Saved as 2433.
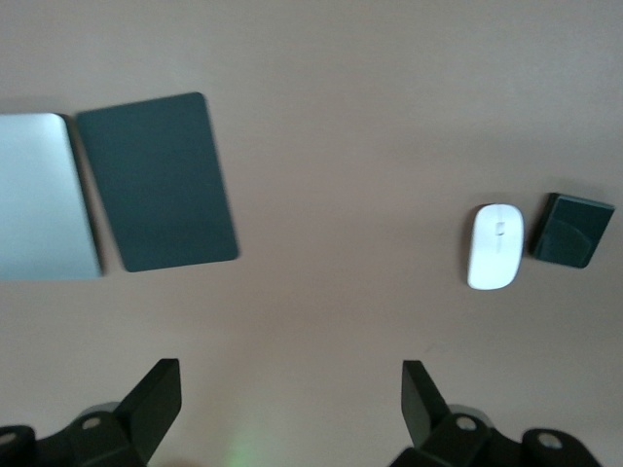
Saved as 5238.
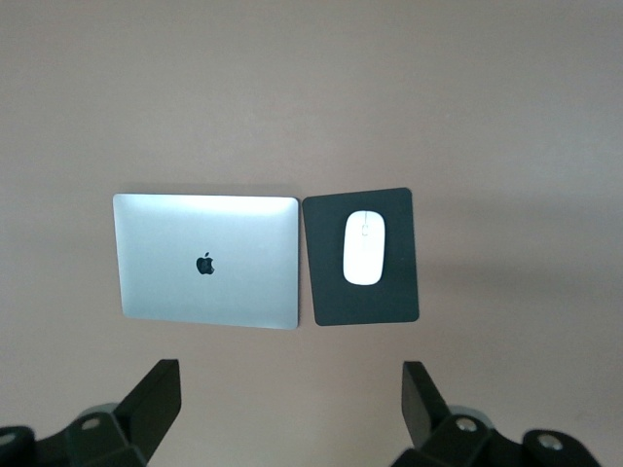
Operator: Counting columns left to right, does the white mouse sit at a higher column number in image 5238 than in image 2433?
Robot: no
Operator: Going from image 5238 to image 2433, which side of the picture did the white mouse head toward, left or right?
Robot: right
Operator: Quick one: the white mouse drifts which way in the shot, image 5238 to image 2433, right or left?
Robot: right
